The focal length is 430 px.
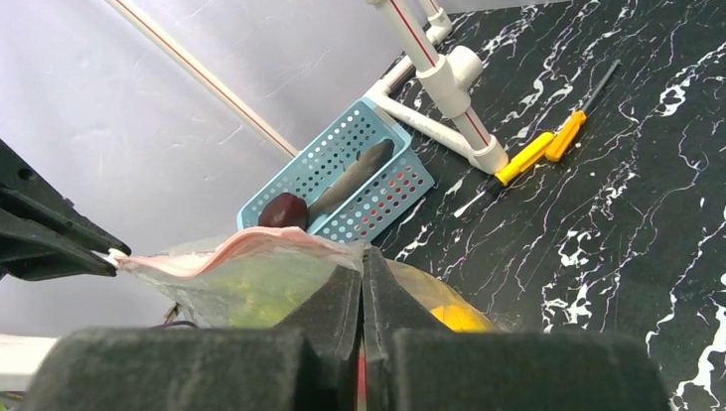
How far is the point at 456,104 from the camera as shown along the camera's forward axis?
0.45 m

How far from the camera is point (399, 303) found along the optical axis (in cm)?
9.4

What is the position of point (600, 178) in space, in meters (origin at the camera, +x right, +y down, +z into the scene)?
(0.245, -0.028, 0.439)

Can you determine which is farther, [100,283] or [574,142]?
[100,283]

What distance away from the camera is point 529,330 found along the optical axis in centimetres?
39.4

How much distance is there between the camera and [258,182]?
0.87 metres

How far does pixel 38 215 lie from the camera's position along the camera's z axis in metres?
0.28

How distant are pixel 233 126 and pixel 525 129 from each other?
20.84 inches

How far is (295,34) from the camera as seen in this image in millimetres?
822

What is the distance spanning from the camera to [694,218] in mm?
359

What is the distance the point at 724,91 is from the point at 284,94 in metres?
0.68

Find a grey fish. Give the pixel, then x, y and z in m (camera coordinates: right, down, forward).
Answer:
(354, 171), at (-0.014, -0.053, 0.671)

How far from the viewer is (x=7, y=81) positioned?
63.6cm

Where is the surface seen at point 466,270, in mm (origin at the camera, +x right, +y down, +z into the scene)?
(115, 72, 478)

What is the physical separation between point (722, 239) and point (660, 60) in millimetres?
242

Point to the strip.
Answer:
(235, 246)

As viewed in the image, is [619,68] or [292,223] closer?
[619,68]

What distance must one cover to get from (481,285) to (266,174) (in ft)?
1.80

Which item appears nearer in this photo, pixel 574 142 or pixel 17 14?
pixel 574 142
